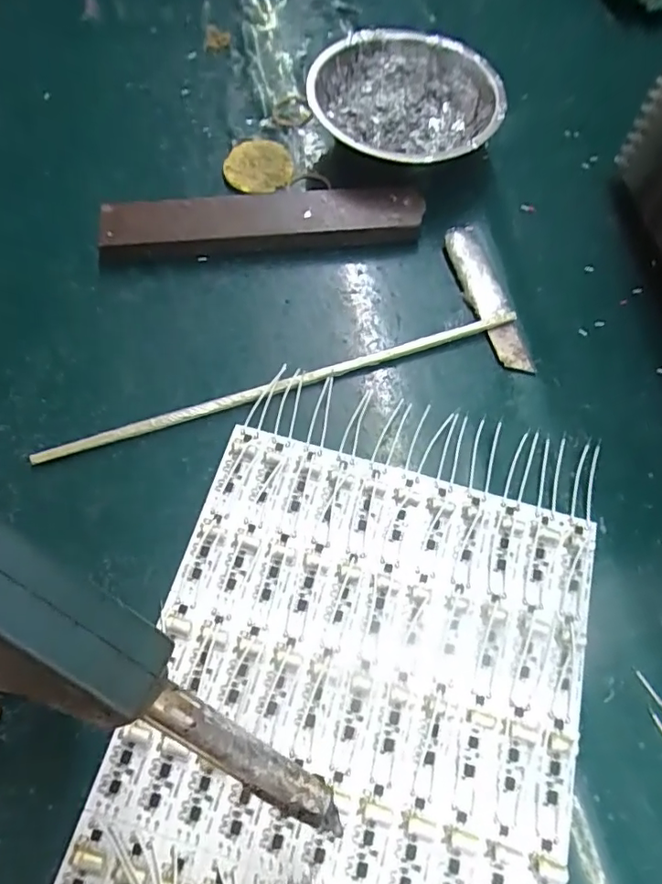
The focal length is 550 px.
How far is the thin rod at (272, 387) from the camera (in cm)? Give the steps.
Edges: (30, 460), (514, 316)
Real size: about 28.1 cm
Apparent size = sqrt((514 - 30)^2 + (460 - 316)^2) = 505 px
Distance from the camera = focal length * real size / apparent size = 550 * 28.1 / 505 = 30.6 cm
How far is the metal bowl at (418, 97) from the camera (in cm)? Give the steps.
Edges: (306, 78), (507, 111)
Real size: about 13.5 cm
Apparent size = sqrt((507 - 306)^2 + (111 - 78)^2) = 204 px
Distance from the camera = focal length * real size / apparent size = 550 * 13.5 / 204 = 36.4 cm
